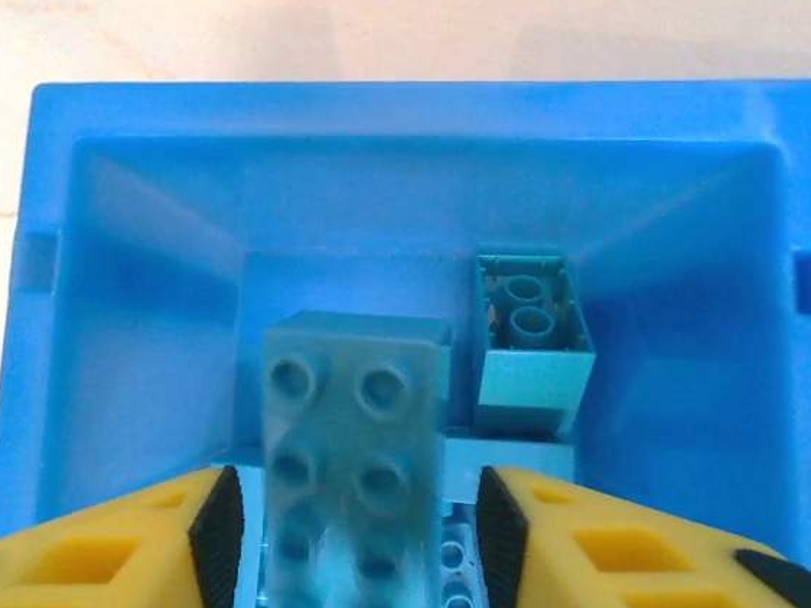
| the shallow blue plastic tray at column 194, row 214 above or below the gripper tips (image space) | above |
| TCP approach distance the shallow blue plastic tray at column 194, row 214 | 8.2 centimetres |
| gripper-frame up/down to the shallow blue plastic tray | up by 2.1 centimetres |
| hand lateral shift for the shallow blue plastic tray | left by 4.6 centimetres |
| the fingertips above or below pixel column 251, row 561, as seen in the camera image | above |
